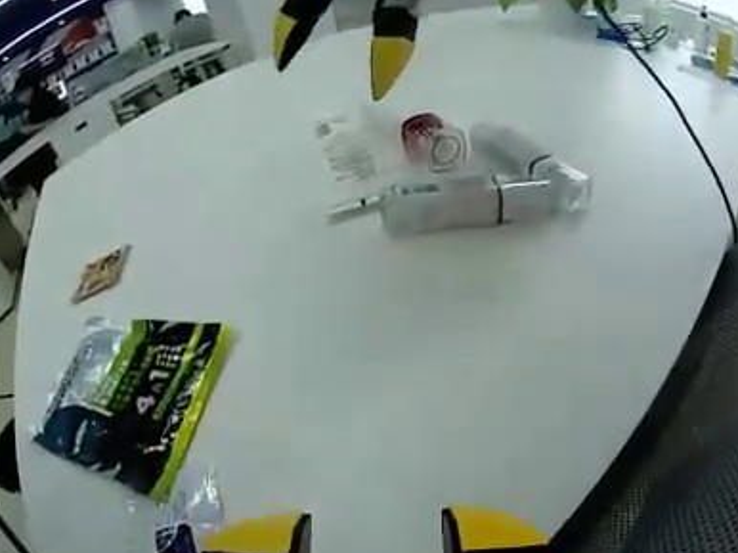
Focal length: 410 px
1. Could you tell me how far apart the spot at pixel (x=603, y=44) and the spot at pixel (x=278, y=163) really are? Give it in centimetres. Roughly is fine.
87 centimetres
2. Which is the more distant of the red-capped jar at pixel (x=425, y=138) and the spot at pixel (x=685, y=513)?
the red-capped jar at pixel (x=425, y=138)
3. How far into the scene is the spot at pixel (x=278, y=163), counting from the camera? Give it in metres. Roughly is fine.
0.41 metres
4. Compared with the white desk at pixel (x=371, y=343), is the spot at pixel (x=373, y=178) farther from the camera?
yes
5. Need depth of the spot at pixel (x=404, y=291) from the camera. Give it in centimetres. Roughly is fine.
24 centimetres
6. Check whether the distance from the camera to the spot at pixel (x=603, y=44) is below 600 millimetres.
no
